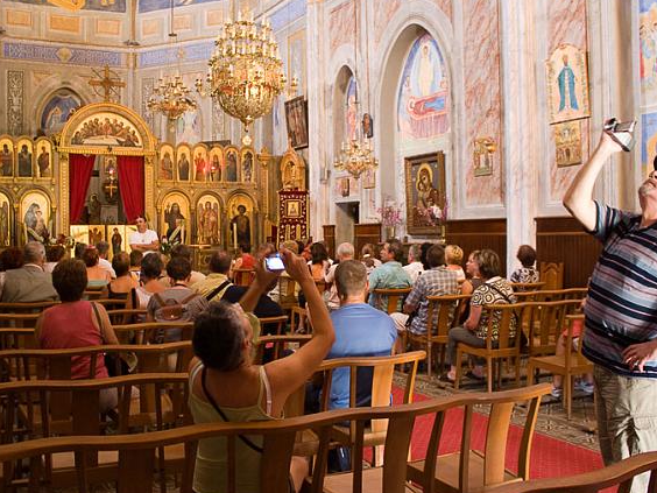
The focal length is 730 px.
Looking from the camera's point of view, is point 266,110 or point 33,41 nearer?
point 266,110

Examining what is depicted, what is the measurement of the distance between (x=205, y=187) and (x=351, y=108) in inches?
180

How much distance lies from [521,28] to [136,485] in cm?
1245

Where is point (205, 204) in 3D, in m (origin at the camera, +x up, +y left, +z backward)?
(1.16, 3.42, -20.35)

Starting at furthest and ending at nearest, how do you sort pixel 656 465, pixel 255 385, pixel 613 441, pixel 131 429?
pixel 131 429 → pixel 613 441 → pixel 255 385 → pixel 656 465

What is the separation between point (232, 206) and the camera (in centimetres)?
2061

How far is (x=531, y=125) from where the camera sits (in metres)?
13.0

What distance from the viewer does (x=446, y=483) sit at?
3031 mm

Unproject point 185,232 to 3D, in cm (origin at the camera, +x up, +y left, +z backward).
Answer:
(38, 391, -2000)

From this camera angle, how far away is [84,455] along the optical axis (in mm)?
2067

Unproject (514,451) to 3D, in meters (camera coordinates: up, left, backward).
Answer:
(-1.35, -1.22, -4.81)

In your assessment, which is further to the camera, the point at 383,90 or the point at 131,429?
the point at 383,90

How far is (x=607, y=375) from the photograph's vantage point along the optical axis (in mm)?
3100

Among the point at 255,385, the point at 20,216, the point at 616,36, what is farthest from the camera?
the point at 20,216

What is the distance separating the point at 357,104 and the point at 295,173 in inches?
113

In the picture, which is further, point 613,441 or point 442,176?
point 442,176

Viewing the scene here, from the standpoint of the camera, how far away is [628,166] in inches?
437

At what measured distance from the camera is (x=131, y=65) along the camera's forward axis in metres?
25.7

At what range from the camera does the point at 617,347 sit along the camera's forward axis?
303 centimetres

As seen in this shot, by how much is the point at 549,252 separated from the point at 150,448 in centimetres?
1139

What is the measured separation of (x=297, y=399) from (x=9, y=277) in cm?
378

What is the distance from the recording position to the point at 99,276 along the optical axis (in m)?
8.60

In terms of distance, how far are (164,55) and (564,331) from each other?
858 inches
